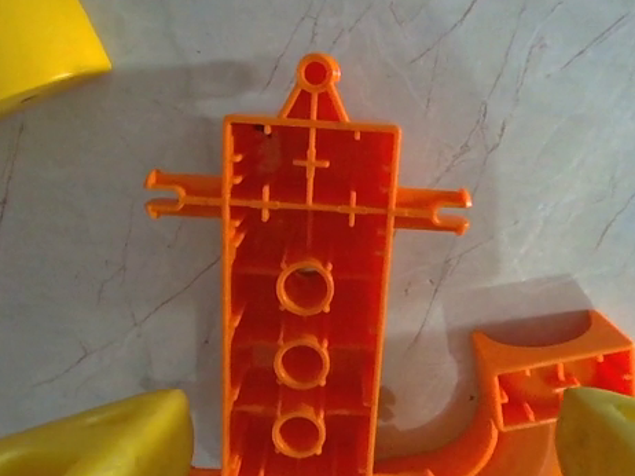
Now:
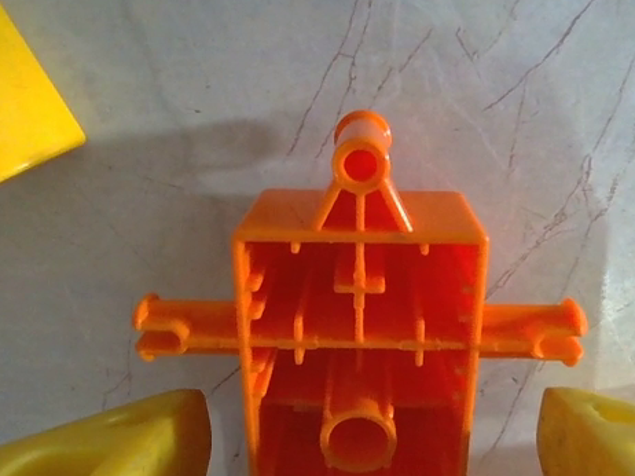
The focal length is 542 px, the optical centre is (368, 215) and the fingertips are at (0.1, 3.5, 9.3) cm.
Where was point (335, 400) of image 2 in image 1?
[289, 258]
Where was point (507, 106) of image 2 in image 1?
[426, 62]
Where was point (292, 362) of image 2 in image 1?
[259, 220]
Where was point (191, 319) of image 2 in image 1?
[187, 187]
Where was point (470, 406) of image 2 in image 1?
[387, 259]
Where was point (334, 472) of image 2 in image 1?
[286, 314]
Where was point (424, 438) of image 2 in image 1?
[354, 304]
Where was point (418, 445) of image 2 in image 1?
[350, 309]
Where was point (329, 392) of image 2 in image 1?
[285, 253]
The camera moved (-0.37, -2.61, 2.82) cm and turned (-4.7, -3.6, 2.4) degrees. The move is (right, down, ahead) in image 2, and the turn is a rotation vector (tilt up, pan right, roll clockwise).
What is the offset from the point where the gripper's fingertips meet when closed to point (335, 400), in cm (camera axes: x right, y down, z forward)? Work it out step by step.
Same point in image 1: (289, 258)
Lens distortion: small
Without the rotation = (289, 258) rotated by (4.7, 3.6, -2.4) degrees = (325, 216)
Shift in y = 216 − 400 = -184 px
Pixels from centre = 216 − 215 = 1 px
Depth = (focal length × move down − pixels from centre × move ahead) ÷ shift = (542 × (-2.61) − 1 × 2.82) ÷ (-184) = (-1414.62 − 2.82) ÷ (-184) = -1417.44 ÷ (-184) = 7.7 cm
Right of the camera = (x − centre x) × depth ÷ focal length = (335 − 368) × 7.7 ÷ 542 = -0.5 cm
Down from the camera = (y − centre y) × depth ÷ focal length = (400 − 215) × 7.7 ÷ 542 = 2.6 cm
From the fingertips = (right, down, depth) − fingertips = (-0.5, 2.6, 7.7) − (0.1, 3.5, 9.3) = (-0.6, -0.9, -1.6) cm
Between the fingers? maybe
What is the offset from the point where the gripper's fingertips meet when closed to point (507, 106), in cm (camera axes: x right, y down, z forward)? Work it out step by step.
Same point in image 1: (426, 62)
Lens distortion: small
Without the rotation = (426, 62) rotated by (4.7, 3.6, -2.4) degrees = (455, 8)
Shift in y = 8 − 106 = -98 px
Pixels from centre = 8 − 215 = -207 px
Depth = (focal length × move down − pixels from centre × move ahead) ÷ shift = (542 × (-2.61) − (-207) × 2.82) ÷ (-98) = (-1414.62 − (-583.74)) ÷ (-98) = -830.88 ÷ (-98) = 8.5 cm
Right of the camera = (x − centre x) × depth ÷ focal length = (507 − 368) × 8.5 ÷ 542 = 2.2 cm
Down from the camera = (y − centre y) × depth ÷ focal length = (106 − 215) × 8.5 ÷ 542 = -1.7 cm
From the fingertips = (right, down, depth) − fingertips = (2.2, -1.7, 8.5) − (0.1, 3.5, 9.3) = (2.1, -5.2, -0.8) cm
Between the fingers? no
